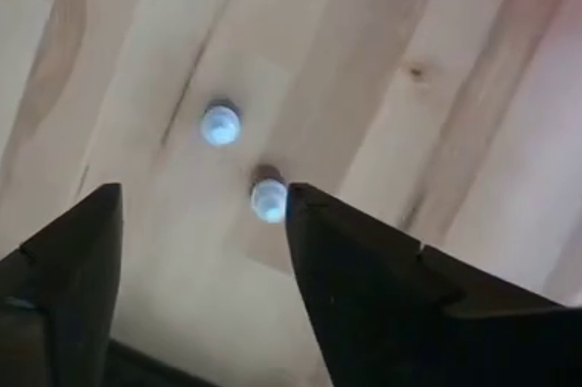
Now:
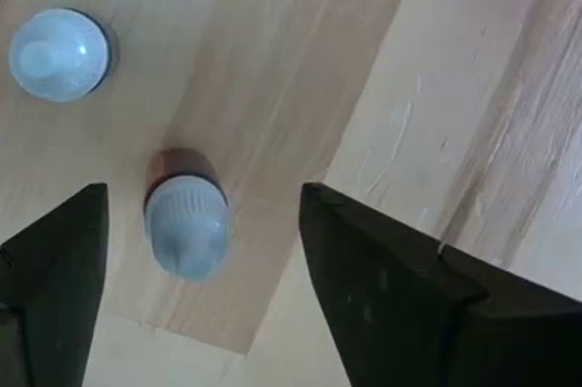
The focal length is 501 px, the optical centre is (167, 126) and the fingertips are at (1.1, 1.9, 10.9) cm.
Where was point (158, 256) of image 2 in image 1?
[258, 215]
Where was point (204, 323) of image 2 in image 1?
[273, 255]
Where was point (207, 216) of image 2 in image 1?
[279, 199]
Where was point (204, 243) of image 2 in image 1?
[278, 209]
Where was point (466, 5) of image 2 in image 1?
[418, 102]
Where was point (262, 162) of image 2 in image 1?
[308, 176]
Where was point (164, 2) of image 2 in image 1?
[262, 98]
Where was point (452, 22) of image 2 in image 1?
[410, 110]
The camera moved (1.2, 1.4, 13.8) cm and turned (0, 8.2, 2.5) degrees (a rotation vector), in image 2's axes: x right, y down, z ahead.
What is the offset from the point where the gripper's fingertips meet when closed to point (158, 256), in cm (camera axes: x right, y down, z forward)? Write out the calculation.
In image 1: (258, 215)
Lens distortion: small
Corrected for the turn = (258, 215) rotated by (0, -8.2, -2.5) degrees = (189, 211)
Shift in y = 211 - 256 = -45 px
Pixels from centre = 211 - 126 = 85 px
Depth = (focal length * move down - pixels from centre * move ahead) / shift = (501 * 1.4 - 85 * 13.8) / (-45) = (701.4 - 1173) / (-45) = -471.6 / (-45) = 10.5 cm
Right of the camera = (x - centre x) * depth / focal length = (158 - 167) * 10.5 / 501 = -0.2 cm
Down from the camera = (y - centre y) * depth / focal length = (256 - 126) * 10.5 / 501 = 2.7 cm
Offset = (right, down, depth) - fingertips = (-0.2, 2.7, 10.5) - (1.1, 1.9, 10.9) = (-1.3, 0.8, -0.4) cm
If I closed now, would that point be between the fingertips? yes
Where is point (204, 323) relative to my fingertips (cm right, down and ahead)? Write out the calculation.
In image 1: (273, 255)
Lens distortion: small
Corrected for the turn = (273, 255) rotated by (0, -8.2, -2.5) degrees = (205, 249)
Shift in y = 249 - 323 = -74 px
Pixels from centre = 249 - 126 = 123 px
Depth = (focal length * move down - pixels from centre * move ahead) / shift = (501 * 1.4 - 123 * 13.8) / (-74) = (701.4 - 1697.4) / (-74) = -996 / (-74) = 13.5 cm
Right of the camera = (x - centre x) * depth / focal length = (204 - 167) * 13.5 / 501 = 1.0 cm
Down from the camera = (y - centre y) * depth / focal length = (323 - 126) * 13.5 / 501 = 5.3 cm
Offset = (right, down, depth) - fingertips = (1.0, 5.3, 13.5) - (1.1, 1.9, 10.9) = (-0.1, 3.4, 2.6) cm
If I closed now, would that point be between the fingertips? no
